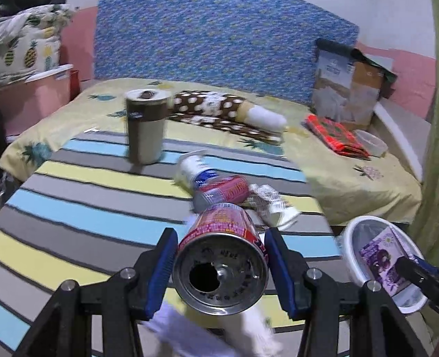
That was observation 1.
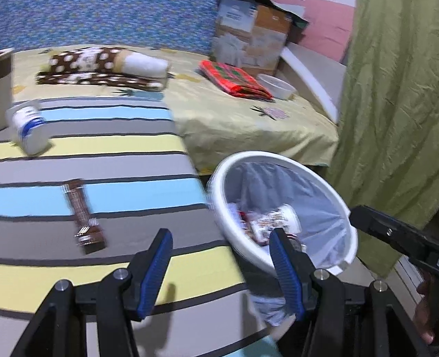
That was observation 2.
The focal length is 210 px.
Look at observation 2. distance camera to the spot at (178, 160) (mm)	299
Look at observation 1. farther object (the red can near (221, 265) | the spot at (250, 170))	spot at (250, 170)
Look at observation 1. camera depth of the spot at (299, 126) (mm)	1057
